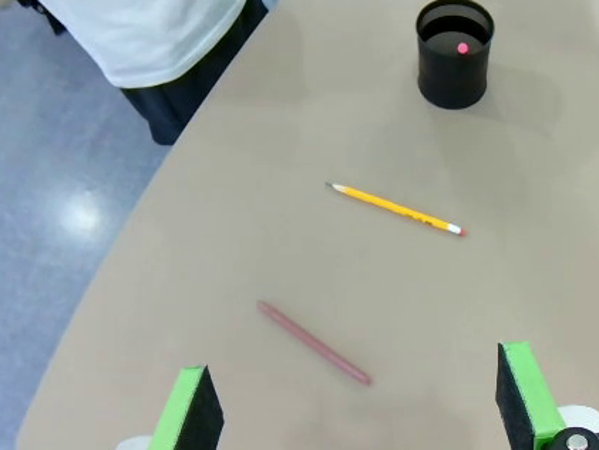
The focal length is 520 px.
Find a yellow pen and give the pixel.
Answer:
(397, 210)

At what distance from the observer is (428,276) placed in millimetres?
508

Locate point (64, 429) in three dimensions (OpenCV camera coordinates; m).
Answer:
(-0.284, 0.240, 0.541)

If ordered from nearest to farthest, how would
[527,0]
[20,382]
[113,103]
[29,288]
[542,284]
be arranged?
1. [542,284]
2. [527,0]
3. [20,382]
4. [29,288]
5. [113,103]

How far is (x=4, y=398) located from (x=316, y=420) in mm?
1682

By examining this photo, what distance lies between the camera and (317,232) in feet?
1.81

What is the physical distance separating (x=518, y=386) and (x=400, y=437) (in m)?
0.39

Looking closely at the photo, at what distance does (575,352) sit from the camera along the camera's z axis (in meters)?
0.45

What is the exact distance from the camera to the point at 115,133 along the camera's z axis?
6.329ft

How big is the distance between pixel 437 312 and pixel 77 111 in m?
1.97

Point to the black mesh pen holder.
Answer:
(456, 51)

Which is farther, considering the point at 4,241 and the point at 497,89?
the point at 4,241

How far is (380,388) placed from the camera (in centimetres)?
48.1

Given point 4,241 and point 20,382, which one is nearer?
point 20,382

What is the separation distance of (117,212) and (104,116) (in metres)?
0.46

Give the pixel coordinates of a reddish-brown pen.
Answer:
[313, 343]

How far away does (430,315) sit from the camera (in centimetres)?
49.4

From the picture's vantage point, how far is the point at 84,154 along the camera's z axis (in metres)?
1.93

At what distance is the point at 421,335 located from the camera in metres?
0.49

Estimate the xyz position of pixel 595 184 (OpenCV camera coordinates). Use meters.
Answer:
(0.320, -0.045, 0.496)
